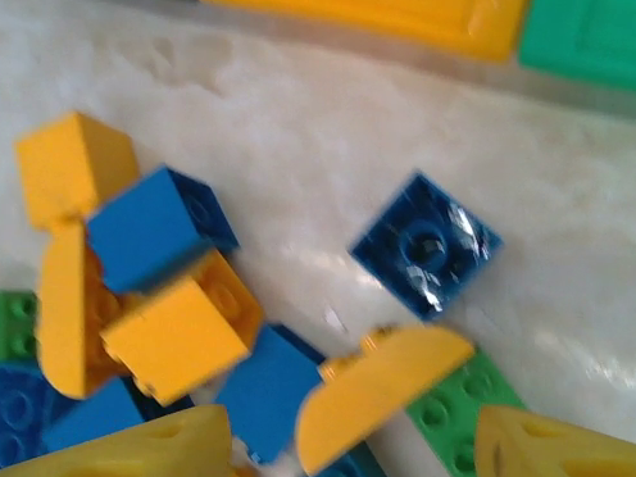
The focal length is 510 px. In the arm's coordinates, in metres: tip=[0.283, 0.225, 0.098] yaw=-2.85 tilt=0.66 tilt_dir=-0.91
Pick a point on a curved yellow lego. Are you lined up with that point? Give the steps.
Curved yellow lego: at (399, 363)
Where the gripper would land if lowered straight down: (405, 389)
Offset right in the image ≈ -0.002 m
Offset up in the image ≈ 0.008 m
Image right, in the arm's axes = (cos(yaw), sin(yaw)) = (cos(-2.85), sin(-2.85)) = (-0.958, -0.287)
Image up, in the arm's axes = (-sin(yaw), cos(yaw)) = (0.287, -0.958)
Move = offset right × image right + offset up × image up = -0.002 × (-0.958, -0.287) + 0.008 × (0.287, -0.958) = (0.004, -0.007) m
Goal = tip + move = (0.283, 0.225) + (0.004, -0.007) = (0.287, 0.218) m
Length of the move = √(0.004² + (-0.007)²) = 0.008 m
Lined up (within 0.02 m)? 0.008 < 0.02, so yes
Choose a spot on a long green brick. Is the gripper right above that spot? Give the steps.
Long green brick: at (445, 413)
Where the gripper would land if lowered straight down: (405, 389)
Offset right in the image ≈ 0.011 m
Offset up in the image ≈ -0.008 m
Image right, in the arm's axes = (cos(yaw), sin(yaw)) = (cos(-2.85), sin(-2.85)) = (-0.958, -0.287)
Image up, in the arm's axes = (-sin(yaw), cos(yaw)) = (0.287, -0.958)
Move = offset right × image right + offset up × image up = 0.011 × (-0.958, -0.287) + (-0.008) × (0.287, -0.958) = (-0.013, 0.005) m
Goal = tip + move = (0.283, 0.225) + (-0.013, 0.005) = (0.270, 0.230) m
Length of the move = √((-0.013)² + 0.005²) = 0.014 m
Lined up (within 0.02 m)? 0.014 < 0.02, so yes
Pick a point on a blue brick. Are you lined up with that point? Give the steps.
Blue brick: at (425, 248)
Where the gripper would land if lowered straight down: (405, 389)
Offset right in the image ≈ 0.008 m
Offset up in the image ≈ 0.041 m
Image right, in the arm's axes = (cos(yaw), sin(yaw)) = (cos(-2.85), sin(-2.85)) = (-0.958, -0.287)
Image up, in the arm's axes = (-sin(yaw), cos(yaw)) = (0.287, -0.958)
Move = offset right × image right + offset up × image up = 0.008 × (-0.958, -0.287) + 0.041 × (0.287, -0.958) = (0.004, -0.042) m
Goal = tip + move = (0.283, 0.225) + (0.004, -0.042) = (0.287, 0.183) m
Length of the move = √(0.004² + (-0.042)²) = 0.042 m
Lined up (within 0.02 m)? 0.042 ≥ 0.02, so no
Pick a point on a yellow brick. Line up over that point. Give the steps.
Yellow brick: at (77, 163)
Where the gripper would land if lowered straight down: (405, 389)
Offset right in the image ≈ -0.122 m
Offset up in the image ≈ 0.080 m
Image right, in the arm's axes = (cos(yaw), sin(yaw)) = (cos(-2.85), sin(-2.85)) = (-0.958, -0.287)
Image up, in the arm's axes = (-sin(yaw), cos(yaw)) = (0.287, -0.958)
Move = offset right × image right + offset up × image up = -0.122 × (-0.958, -0.287) + 0.080 × (0.287, -0.958) = (0.140, -0.042) m
Goal = tip + move = (0.283, 0.225) + (0.140, -0.042) = (0.423, 0.183) m
Length of the move = √(0.140² + (-0.042)²) = 0.146 m
Already lined up (within 0.02 m)? 0.146 ≥ 0.02, so no
